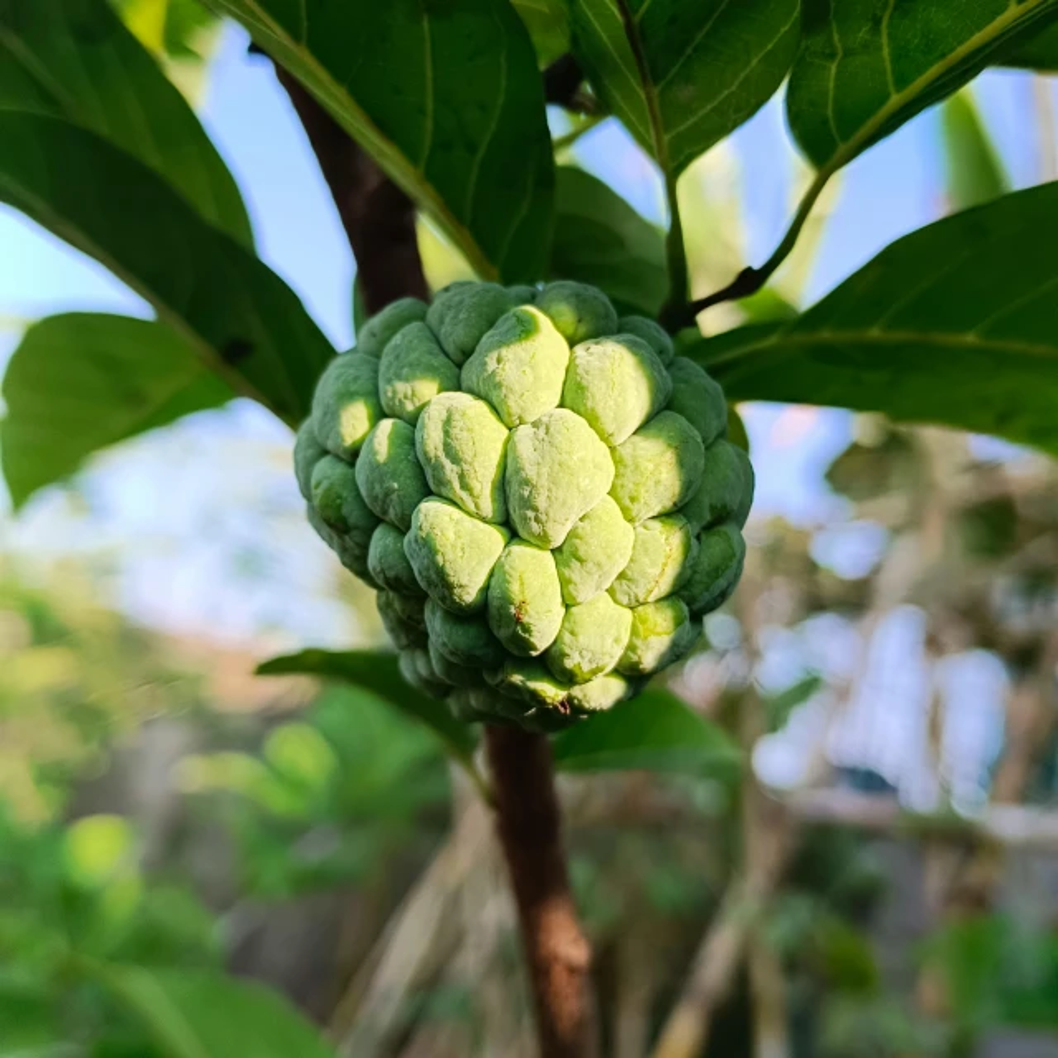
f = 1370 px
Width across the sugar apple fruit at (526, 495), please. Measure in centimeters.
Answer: Close to 6.9 centimeters.
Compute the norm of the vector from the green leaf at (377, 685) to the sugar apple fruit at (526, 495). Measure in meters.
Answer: That's roughly 0.082 meters.
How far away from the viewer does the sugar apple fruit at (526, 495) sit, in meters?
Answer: Close to 0.199 meters.
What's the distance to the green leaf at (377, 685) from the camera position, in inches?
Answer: Maybe 10.5 inches.
